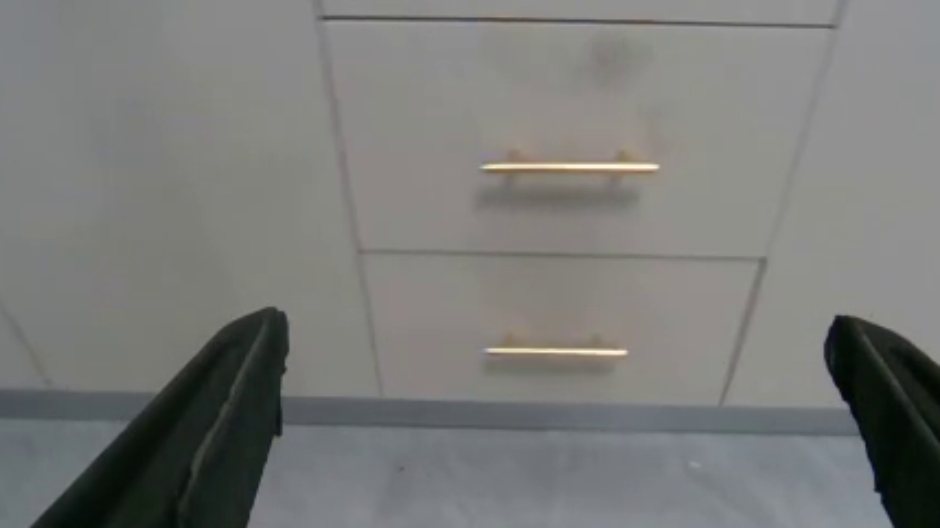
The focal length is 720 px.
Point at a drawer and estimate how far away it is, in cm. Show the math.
Pixel: (572, 93)
Endpoints: (345, 135), (798, 143)
Size in pixels = sqrt((798 - 345)^2 + (143 - 135)^2) = 453 px
Physical size: about 39.1 cm
Distance from the camera = focal length * physical size / size in pixels = 720 * 39.1 / 453 = 62.1 cm
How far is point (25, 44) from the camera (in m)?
0.578
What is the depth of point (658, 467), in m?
0.885
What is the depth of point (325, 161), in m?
0.638
